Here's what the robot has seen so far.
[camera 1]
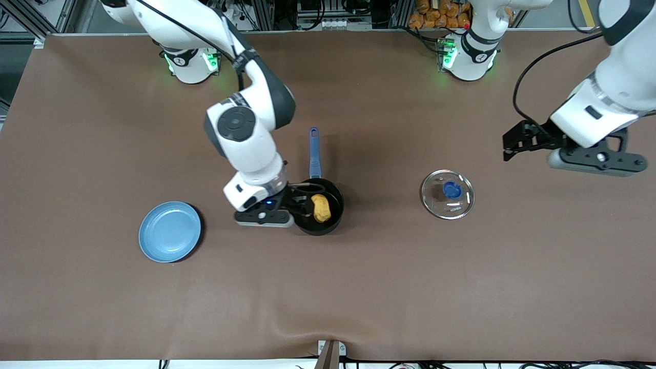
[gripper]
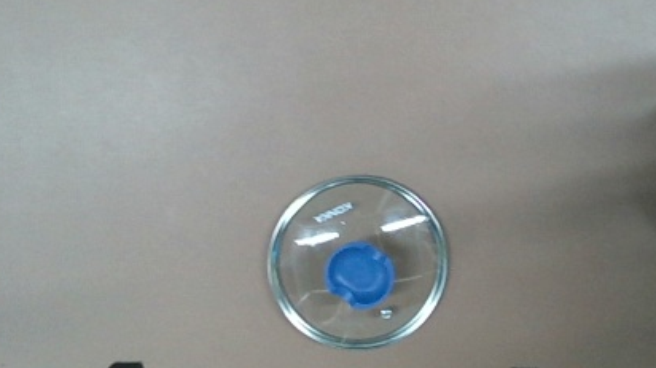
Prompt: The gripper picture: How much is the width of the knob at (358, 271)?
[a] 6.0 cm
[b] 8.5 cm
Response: a

